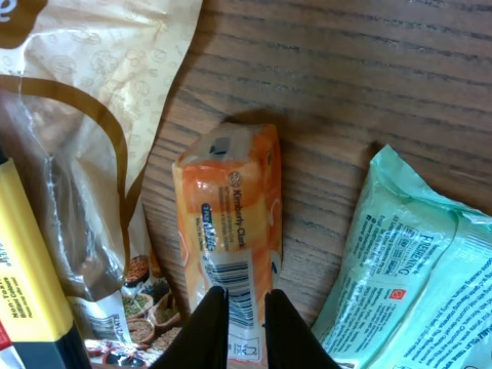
**Question:** If someone slid the tan paper snack bag located at [65, 65] over to the orange packet located at [227, 168], would it travel up or down in the frame?
**Answer:** Down

**Question:** The teal packet located at [454, 286] left or right of gripper?
**Answer:** Right

**Question:** To land on the teal packet located at [454, 286], should the orange packet located at [227, 168] move up or down on screen?
**Answer:** Down

**Question:** Relative to the gripper, is the tan paper snack bag located at [65, 65] on the right or the left in this photo?
**Answer:** Left

**Question:** If the orange packet located at [227, 168] stays put, which way does the tan paper snack bag located at [65, 65] go to reach it, right or left?
**Answer:** Right

**Question:** Does a forward translation of 20 mm carry the gripper's fingertips past the point level with the tan paper snack bag located at [65, 65]? True or false?
**Answer:** False

